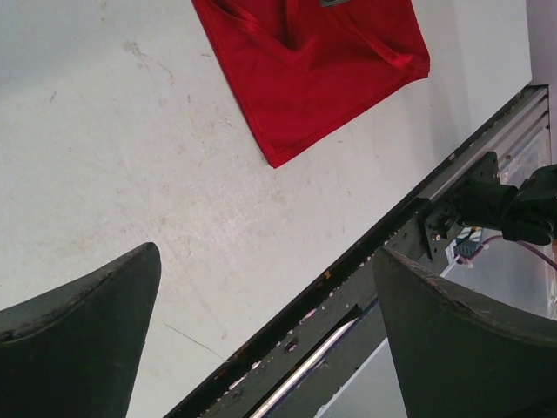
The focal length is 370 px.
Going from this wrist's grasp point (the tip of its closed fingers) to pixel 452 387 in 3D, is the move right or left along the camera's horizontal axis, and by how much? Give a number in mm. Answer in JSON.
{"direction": "right", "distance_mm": 46}

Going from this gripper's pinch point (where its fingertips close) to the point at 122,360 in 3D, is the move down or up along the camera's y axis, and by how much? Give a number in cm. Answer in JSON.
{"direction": "down", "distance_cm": 2.8}

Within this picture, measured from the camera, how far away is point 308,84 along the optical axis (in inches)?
13.90

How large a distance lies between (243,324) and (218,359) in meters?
0.038

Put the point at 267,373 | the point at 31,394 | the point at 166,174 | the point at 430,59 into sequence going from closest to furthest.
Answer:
the point at 31,394 < the point at 166,174 < the point at 267,373 < the point at 430,59

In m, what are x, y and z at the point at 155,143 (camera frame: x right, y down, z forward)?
(-0.093, -0.049, 0.279)

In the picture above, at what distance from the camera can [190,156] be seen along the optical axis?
0.296m

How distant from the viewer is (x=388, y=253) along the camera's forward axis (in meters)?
0.134

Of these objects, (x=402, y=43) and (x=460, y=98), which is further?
(x=460, y=98)

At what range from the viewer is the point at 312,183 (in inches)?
14.91

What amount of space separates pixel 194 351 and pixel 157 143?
0.594ft

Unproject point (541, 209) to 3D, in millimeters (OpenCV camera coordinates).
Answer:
(300, 1, 432)

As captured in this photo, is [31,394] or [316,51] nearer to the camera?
[31,394]

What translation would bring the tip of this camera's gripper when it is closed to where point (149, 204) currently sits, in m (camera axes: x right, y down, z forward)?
(-0.093, -0.022, 0.133)

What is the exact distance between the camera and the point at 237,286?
342 mm

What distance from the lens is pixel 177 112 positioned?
285 millimetres

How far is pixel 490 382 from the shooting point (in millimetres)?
72

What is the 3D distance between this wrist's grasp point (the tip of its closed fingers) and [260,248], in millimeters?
204

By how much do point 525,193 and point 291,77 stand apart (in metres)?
0.321

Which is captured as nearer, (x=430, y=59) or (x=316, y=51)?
(x=316, y=51)

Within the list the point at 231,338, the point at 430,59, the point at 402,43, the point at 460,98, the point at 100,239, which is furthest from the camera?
the point at 460,98

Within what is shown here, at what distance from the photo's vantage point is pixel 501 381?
68mm

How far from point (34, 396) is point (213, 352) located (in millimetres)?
283

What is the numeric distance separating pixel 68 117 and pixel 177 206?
3.88 inches

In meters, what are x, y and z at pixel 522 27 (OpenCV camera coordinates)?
(0.381, -0.284, 0.591)

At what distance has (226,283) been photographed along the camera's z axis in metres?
0.334

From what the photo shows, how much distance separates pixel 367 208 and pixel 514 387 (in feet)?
1.234
